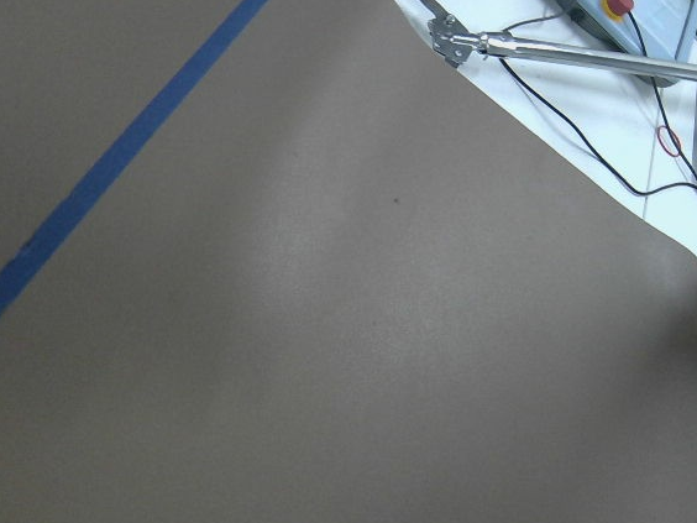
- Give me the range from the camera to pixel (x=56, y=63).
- About 0.246 m
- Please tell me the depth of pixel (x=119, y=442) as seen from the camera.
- About 0.209 m
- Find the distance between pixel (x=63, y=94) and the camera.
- About 0.243 m
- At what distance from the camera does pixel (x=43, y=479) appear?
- About 0.195 m
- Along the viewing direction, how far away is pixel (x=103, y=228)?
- About 0.232 m
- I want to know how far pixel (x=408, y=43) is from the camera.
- About 0.355 m
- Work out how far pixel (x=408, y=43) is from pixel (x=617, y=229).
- About 0.187 m
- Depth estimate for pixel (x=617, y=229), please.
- About 0.390 m
